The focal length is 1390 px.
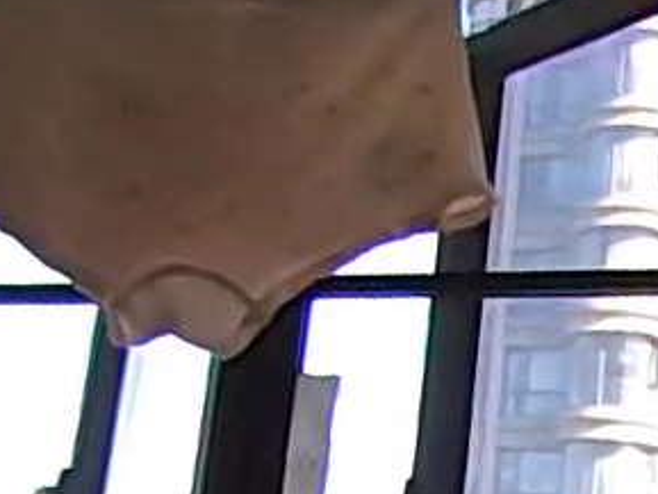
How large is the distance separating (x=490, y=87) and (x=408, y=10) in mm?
800

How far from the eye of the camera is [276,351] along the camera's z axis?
1.308m

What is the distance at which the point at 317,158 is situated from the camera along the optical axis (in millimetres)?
797

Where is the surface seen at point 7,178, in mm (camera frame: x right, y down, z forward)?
(-178, -38, 769)

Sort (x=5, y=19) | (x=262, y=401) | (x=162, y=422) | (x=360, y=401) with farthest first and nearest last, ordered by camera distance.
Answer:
1. (x=162, y=422)
2. (x=360, y=401)
3. (x=262, y=401)
4. (x=5, y=19)

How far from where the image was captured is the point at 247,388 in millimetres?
1302

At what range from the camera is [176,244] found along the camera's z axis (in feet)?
2.580

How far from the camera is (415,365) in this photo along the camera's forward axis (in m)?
1.506

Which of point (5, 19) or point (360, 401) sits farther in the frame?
point (360, 401)

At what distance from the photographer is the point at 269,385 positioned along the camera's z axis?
4.250 ft

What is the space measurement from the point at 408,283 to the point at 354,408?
160 millimetres

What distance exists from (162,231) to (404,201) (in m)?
0.137

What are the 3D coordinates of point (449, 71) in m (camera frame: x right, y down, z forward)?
(0.071, -0.104, 0.825)

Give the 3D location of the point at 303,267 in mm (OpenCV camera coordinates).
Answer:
(-14, 12, 781)

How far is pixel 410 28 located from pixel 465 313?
762mm

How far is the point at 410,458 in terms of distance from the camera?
1466mm

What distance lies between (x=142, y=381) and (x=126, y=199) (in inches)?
41.64

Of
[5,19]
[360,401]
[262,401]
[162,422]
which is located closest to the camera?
[5,19]

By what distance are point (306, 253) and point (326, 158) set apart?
0.193 feet

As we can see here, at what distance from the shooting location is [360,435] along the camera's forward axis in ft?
4.714

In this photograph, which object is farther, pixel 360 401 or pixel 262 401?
pixel 360 401

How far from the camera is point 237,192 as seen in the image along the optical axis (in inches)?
31.05

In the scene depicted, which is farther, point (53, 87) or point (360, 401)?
point (360, 401)
